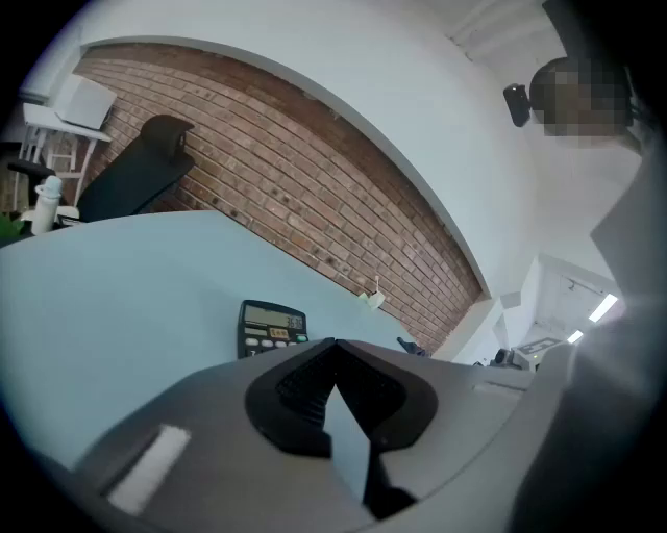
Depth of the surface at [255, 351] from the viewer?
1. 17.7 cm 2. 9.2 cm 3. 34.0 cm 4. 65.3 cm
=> 1
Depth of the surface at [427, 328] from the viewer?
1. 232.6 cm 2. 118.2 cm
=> 2
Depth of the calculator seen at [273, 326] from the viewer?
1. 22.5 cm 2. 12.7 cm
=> 1
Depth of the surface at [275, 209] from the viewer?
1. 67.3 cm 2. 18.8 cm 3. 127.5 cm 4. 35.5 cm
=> 1
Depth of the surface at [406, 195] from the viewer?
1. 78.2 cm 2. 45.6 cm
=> 1
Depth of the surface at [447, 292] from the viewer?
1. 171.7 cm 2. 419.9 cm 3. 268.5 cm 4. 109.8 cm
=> 4
